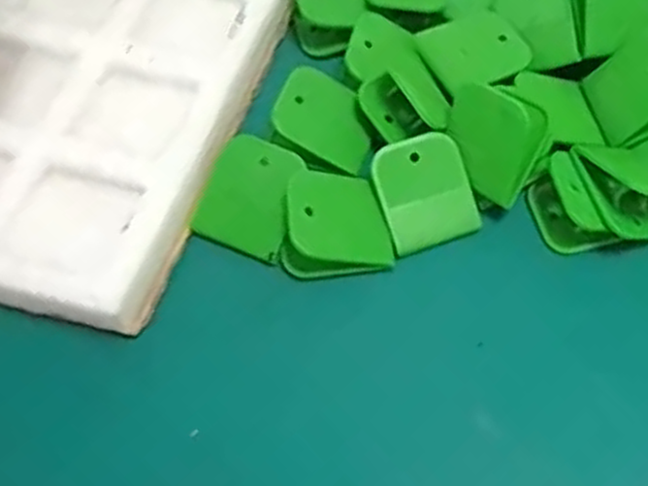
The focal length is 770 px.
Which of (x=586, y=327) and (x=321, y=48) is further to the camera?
(x=321, y=48)

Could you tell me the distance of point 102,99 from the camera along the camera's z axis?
1.385ft

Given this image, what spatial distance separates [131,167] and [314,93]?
102 millimetres

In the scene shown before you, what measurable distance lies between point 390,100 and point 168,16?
0.137 metres

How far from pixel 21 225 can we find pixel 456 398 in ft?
0.745

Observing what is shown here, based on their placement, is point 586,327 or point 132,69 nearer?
point 586,327

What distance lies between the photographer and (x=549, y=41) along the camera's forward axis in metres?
0.412

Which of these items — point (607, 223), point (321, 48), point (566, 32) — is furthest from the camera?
point (321, 48)

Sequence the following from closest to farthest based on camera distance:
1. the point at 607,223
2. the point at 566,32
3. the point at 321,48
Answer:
1. the point at 607,223
2. the point at 566,32
3. the point at 321,48

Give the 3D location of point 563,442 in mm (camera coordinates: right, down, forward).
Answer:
(121, 101, 375)

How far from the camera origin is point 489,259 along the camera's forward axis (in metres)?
0.393

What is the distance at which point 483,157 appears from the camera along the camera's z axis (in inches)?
15.04

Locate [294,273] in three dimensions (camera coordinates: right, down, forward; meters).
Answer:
(-0.014, 0.015, 0.393)

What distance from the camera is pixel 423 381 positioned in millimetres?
396

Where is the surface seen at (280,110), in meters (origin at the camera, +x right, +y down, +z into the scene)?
(-0.021, -0.070, 0.409)

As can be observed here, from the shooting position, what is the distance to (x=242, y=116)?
0.434 m

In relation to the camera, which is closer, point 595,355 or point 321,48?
point 595,355

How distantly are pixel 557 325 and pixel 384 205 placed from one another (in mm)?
110

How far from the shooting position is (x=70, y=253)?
373 mm

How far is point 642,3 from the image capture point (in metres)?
0.395

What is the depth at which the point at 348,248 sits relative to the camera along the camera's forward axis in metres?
0.381

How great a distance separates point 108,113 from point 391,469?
235 millimetres

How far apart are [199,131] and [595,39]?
0.218 meters
